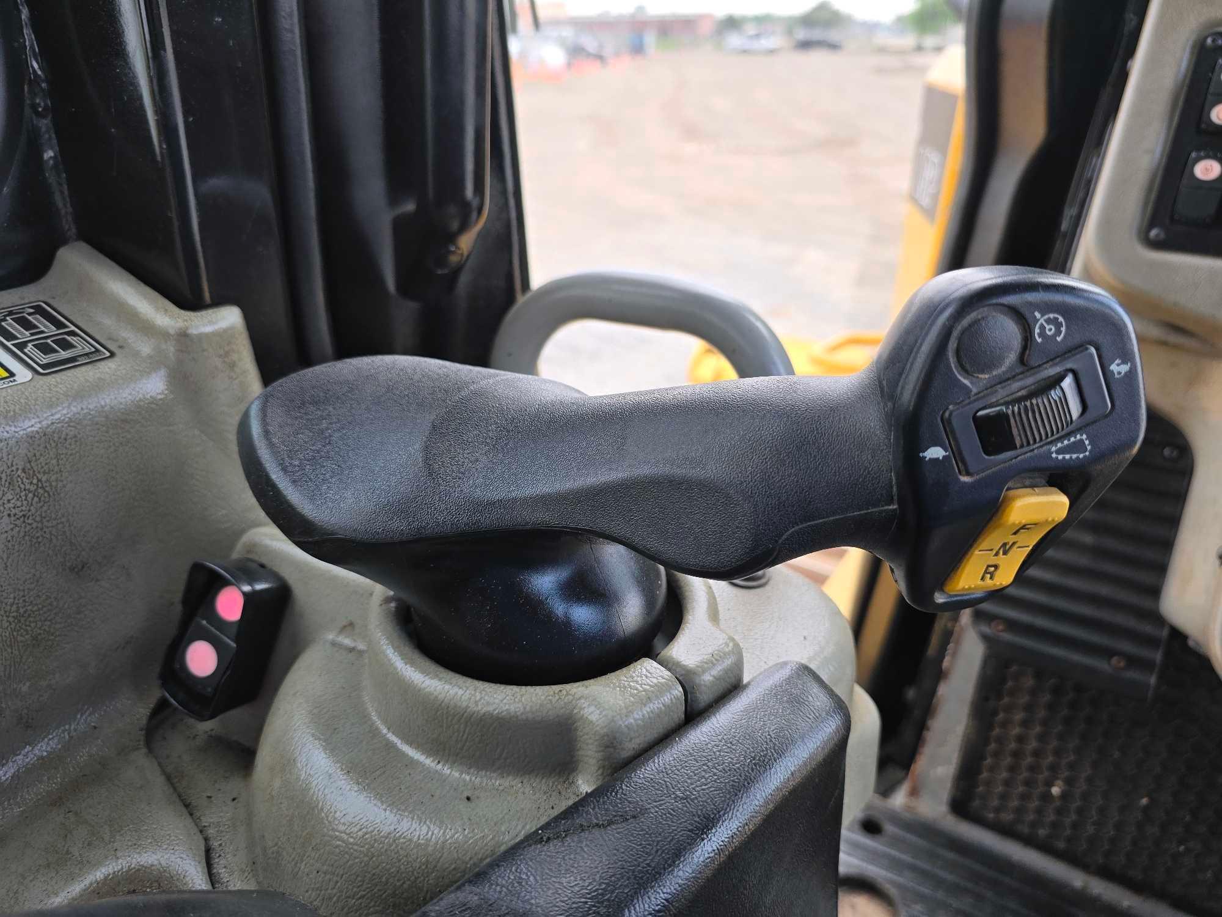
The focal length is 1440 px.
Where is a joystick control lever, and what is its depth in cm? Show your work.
Pixel: (727, 451)
Edge pixels: (250, 482), (1142, 420)
Size in pixels = √((1142 - 250)² + (482 - 420)²) = 894 px
Physical size ≈ 18.7 cm
Depth = focal length · physical size / size in pixels = 1440 · 18.7 / 894 = 30.1 cm
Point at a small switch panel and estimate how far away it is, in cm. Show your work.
Pixel: (222, 636)
Edge pixels: (192, 715), (253, 560)
Size in pixels = √((253 - 192)² + (715 - 560)²) = 167 px
Physical size ≈ 4.9 cm
Depth = focal length · physical size / size in pixels = 1440 · 4.9 / 167 = 42.3 cm
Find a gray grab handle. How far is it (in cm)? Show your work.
Pixel: (638, 310)
Edge pixels: (508, 313), (770, 327)
Size in pixels = √((770 - 508)² + (327 - 313)²) = 262 px
Physical size ≈ 8.3 cm
Depth = focal length · physical size / size in pixels = 1440 · 8.3 / 262 = 45.6 cm
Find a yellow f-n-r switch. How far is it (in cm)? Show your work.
Pixel: (1008, 538)
Edge pixels: (958, 592), (1054, 488)
Size in pixels = √((1054 - 958)² + (592 - 488)²) = 142 px
Physical size ≈ 2.9 cm
Depth = focal length · physical size / size in pixels = 1440 · 2.9 / 142 = 29.4 cm
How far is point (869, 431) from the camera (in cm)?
29.3
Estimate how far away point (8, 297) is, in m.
0.436
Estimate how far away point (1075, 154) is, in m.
0.524
